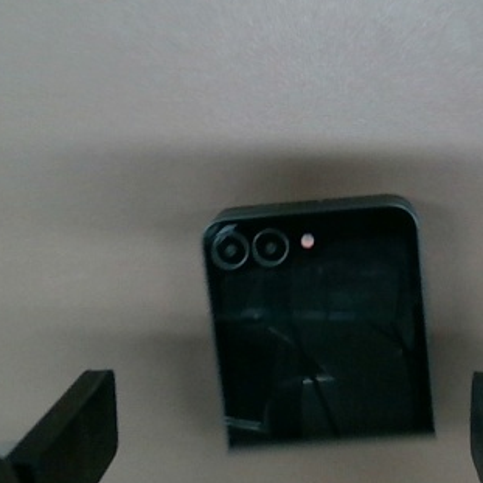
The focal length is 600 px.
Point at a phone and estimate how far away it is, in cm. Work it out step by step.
Location: (316, 291)
Edges: (307, 203), (326, 438)
Size in pixels = sqrt((326 - 307)^2 + (438 - 203)^2) = 236 px
Real size: about 7.8 cm
Distance = focal length * real size / size in pixels = 600 * 7.8 / 236 = 19.8 cm
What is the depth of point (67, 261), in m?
0.21
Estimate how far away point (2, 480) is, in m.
0.10
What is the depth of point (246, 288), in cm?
18.9
